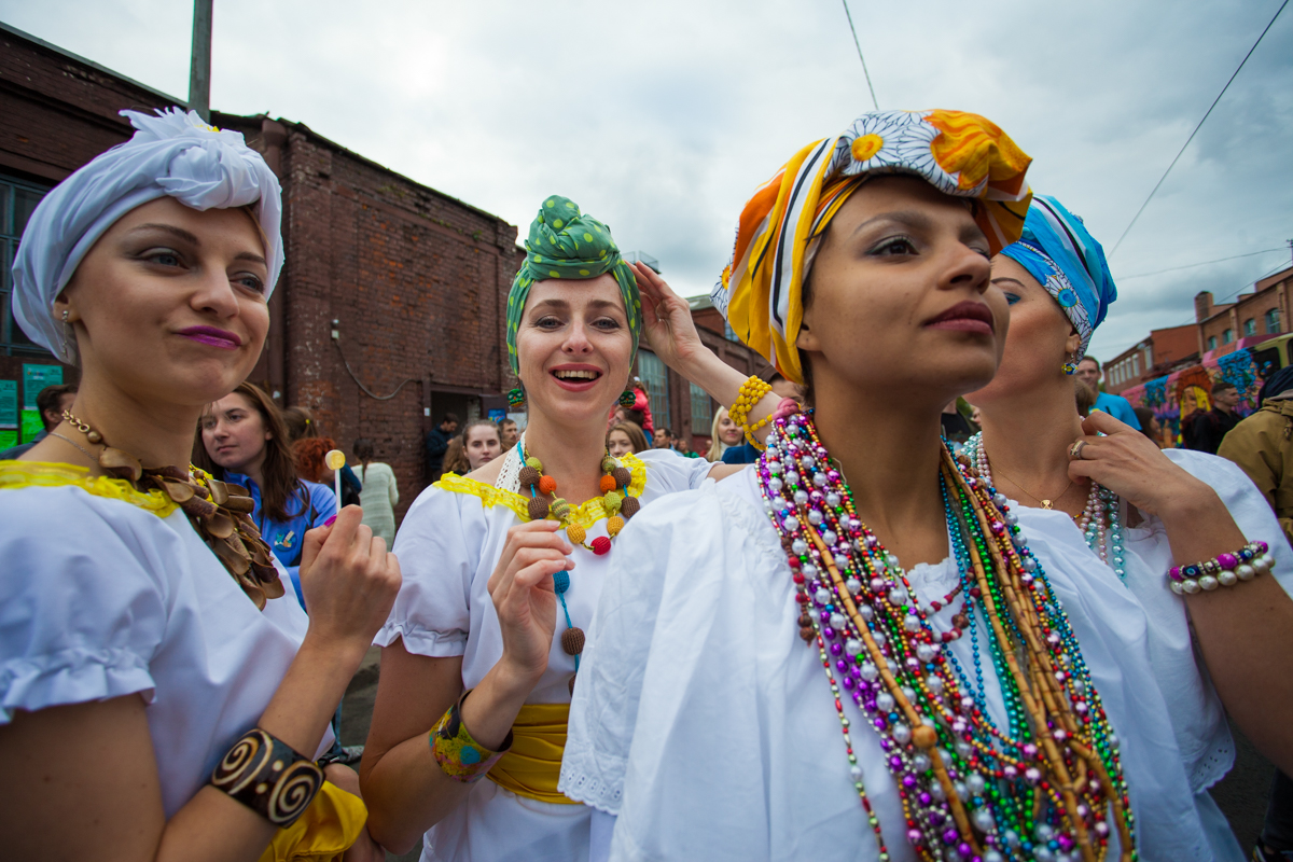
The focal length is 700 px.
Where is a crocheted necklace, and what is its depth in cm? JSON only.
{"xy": [575, 532], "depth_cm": 77.4}
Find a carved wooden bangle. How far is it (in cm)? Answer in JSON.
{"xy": [267, 777], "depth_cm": 49.8}
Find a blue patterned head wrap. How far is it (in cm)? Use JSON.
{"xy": [1066, 265], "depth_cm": 74.7}
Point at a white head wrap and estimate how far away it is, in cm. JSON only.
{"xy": [129, 188], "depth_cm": 55.3}
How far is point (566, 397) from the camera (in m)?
0.787
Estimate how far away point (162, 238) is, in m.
0.559
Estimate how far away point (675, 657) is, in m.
0.490
